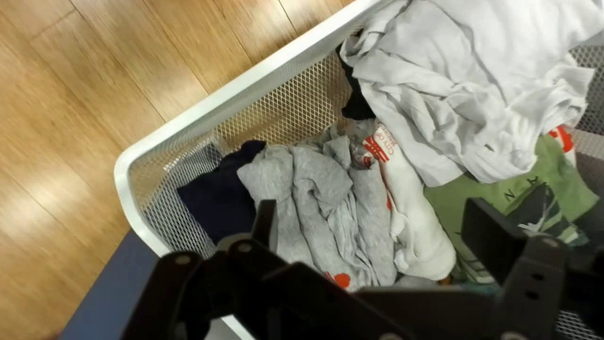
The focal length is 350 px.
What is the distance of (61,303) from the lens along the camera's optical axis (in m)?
1.122

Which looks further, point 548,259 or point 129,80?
point 129,80

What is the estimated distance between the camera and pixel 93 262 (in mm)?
1074

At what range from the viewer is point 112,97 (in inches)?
34.84

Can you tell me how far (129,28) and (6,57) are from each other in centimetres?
29.8

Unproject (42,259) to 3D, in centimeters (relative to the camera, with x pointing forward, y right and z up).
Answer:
(104.7, -79.2, -26.2)

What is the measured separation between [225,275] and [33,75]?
1.010 meters

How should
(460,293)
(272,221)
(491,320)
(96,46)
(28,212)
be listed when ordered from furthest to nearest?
1. (28,212)
2. (96,46)
3. (272,221)
4. (460,293)
5. (491,320)

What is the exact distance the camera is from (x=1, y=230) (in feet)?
3.257

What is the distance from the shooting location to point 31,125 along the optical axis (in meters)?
0.892

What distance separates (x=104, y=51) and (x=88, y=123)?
0.630 feet

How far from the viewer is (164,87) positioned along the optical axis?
0.890 meters

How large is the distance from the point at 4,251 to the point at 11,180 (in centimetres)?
24.2

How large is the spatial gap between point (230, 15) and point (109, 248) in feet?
2.541

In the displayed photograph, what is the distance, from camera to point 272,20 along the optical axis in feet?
2.837

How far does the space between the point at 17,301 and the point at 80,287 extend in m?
0.192

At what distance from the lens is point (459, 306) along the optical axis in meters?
0.089

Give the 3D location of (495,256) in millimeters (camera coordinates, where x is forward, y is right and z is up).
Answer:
(133, 73, -32)

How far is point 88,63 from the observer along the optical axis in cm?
85.0

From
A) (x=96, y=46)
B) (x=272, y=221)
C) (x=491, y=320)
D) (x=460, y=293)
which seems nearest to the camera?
(x=491, y=320)

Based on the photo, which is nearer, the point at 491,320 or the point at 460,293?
the point at 491,320

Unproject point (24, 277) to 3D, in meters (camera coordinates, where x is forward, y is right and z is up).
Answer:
(1.064, -0.860, -0.324)

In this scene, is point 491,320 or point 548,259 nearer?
point 491,320
